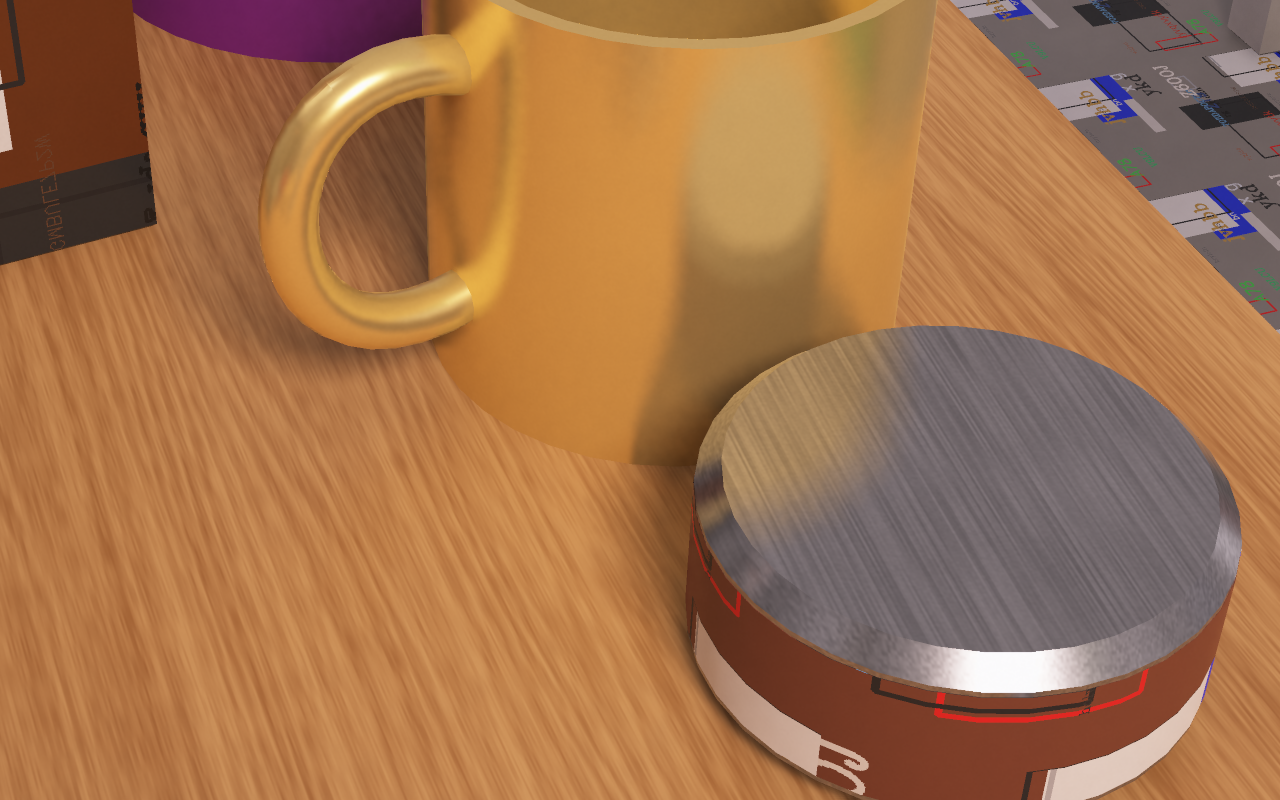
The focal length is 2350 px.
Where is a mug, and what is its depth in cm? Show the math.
Position in the image: (624, 201)
Edges: (259, 233), (906, 233)
Apparent span = 906 − 259 = 647 px
Actual span ≈ 11.5 cm
Distance from the camera = focal length × actual span ÷ apparent span = 2350 × 11.5 ÷ 647 = 41.8 cm
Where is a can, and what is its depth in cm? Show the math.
Position in the image: (958, 567)
Edges: (688, 563), (1238, 563)
Apparent span = 1238 − 688 = 550 px
Actual span ≈ 8.3 cm
Distance from the camera = focal length × actual span ÷ apparent span = 2350 × 8.3 ÷ 550 = 35.5 cm
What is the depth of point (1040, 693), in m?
0.334
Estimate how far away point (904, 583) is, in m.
0.344
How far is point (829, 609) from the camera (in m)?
0.339
